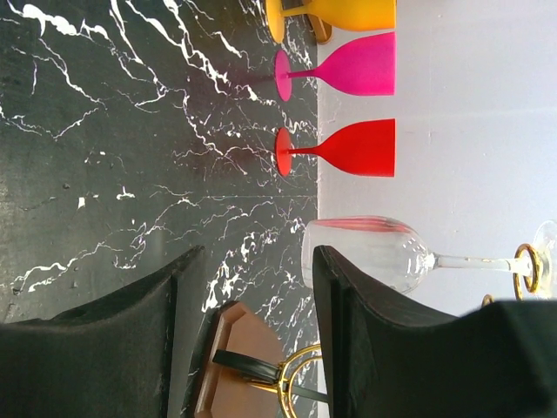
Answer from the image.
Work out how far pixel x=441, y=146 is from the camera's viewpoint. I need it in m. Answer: 0.707 m
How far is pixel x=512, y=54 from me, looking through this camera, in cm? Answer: 65.9 cm
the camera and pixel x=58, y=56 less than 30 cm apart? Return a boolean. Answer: True
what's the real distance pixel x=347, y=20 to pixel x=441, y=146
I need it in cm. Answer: 37.8 cm
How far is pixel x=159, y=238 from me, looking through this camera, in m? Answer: 0.263 m
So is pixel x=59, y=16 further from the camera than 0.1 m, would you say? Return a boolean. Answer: True
